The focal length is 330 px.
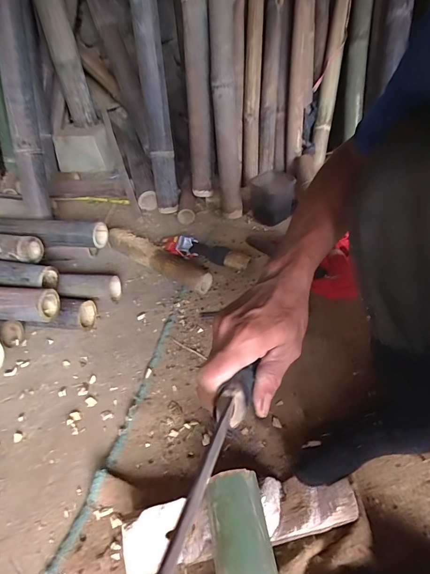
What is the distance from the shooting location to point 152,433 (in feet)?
1.871

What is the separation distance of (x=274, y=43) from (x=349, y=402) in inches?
42.58

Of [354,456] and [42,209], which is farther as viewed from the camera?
[42,209]

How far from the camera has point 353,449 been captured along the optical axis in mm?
450

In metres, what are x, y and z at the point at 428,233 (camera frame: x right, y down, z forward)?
(0.177, -0.044, 0.274)

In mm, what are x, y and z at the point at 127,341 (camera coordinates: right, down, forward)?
(-191, 119, 724)

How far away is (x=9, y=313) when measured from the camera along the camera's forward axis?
655 millimetres

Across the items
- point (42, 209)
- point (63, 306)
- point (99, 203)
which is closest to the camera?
point (63, 306)

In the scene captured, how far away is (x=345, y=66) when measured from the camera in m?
1.065

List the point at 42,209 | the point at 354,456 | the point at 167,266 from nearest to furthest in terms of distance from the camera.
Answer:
the point at 354,456 → the point at 167,266 → the point at 42,209

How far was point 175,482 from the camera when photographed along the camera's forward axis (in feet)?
1.681

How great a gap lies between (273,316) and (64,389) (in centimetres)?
52.2

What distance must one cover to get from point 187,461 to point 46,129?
1.293 meters

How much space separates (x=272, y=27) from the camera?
1039 millimetres

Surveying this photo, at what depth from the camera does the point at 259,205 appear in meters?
0.910

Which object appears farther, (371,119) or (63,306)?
(63,306)

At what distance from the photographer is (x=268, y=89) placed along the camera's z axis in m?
1.073

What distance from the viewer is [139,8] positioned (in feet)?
2.595

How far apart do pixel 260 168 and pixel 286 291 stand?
0.898 m

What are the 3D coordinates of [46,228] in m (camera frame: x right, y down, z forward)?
(-0.425, -0.148, 0.835)

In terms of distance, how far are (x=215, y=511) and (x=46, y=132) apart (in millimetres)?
1392

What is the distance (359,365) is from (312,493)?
0.836 feet

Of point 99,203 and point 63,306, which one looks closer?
point 63,306
